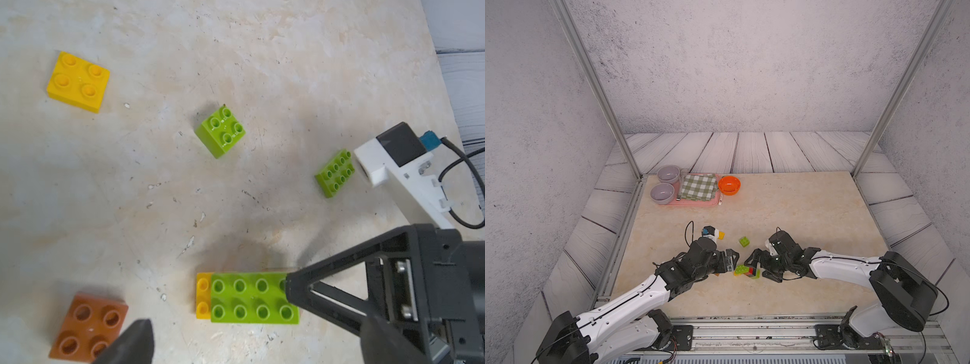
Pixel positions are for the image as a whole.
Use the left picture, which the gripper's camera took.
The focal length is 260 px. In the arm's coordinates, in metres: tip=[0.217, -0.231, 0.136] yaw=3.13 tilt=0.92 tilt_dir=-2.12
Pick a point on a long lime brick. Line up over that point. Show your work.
Long lime brick: at (253, 297)
Going straight down, the gripper lands at: (161, 293)
Offset right in the picture ≈ 0.057 m
Offset up in the picture ≈ -0.002 m
Picture right, in the arm's axes = (cos(yaw), sin(yaw)) = (cos(3.13), sin(3.13)) = (-1.000, 0.012)
Picture up, in the arm's axes = (-sin(yaw), cos(yaw)) = (-0.012, -1.000)
Move = offset right × picture right + offset up × picture up = 0.057 × (-1.000, 0.012) + (-0.002) × (-0.012, -1.000) = (-0.057, 0.003) m
Target = tip + move = (0.217, -0.231) + (-0.057, 0.003) = (0.160, -0.228) m
Distance to move = √((-0.057)² + 0.003²) = 0.057 m
Lined up to begin with (within 0.02 m)? 0.057 ≥ 0.02, so no
